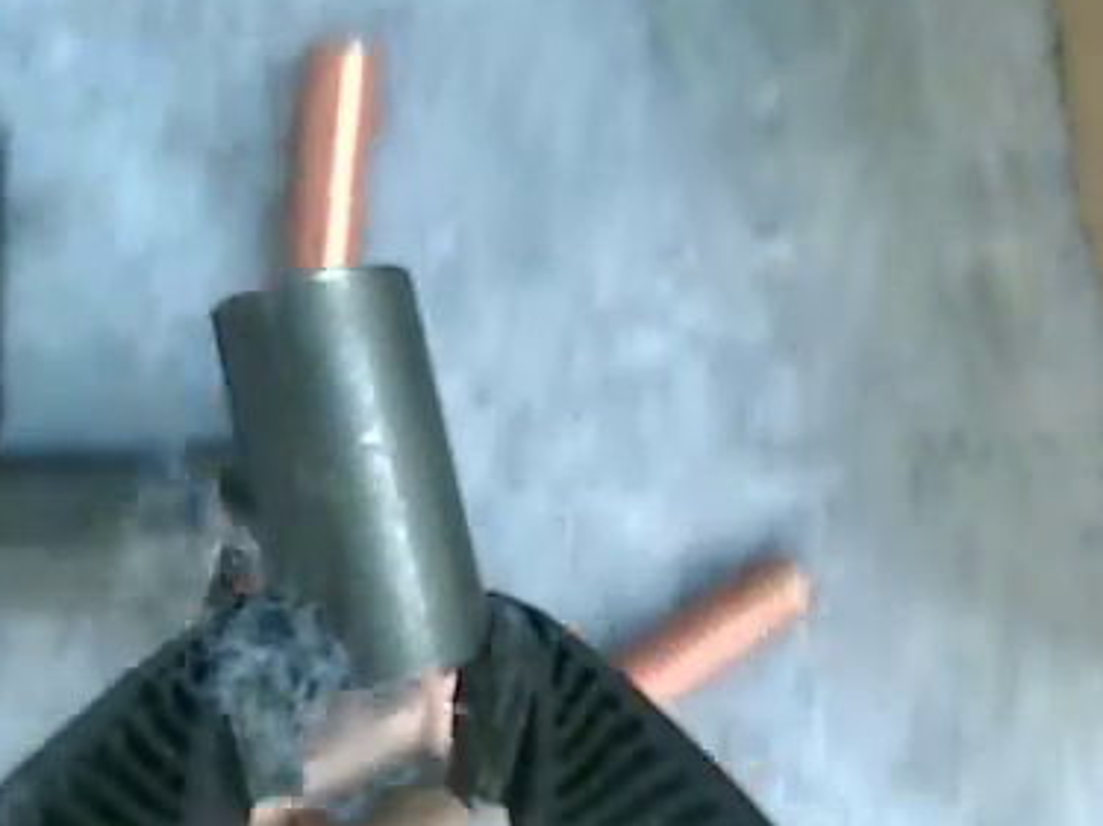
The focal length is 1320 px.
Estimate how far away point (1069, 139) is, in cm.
14.9
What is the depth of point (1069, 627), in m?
0.163
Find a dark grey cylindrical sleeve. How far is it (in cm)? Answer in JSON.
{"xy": [348, 468], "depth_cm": 9.7}
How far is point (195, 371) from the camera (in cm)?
15.0
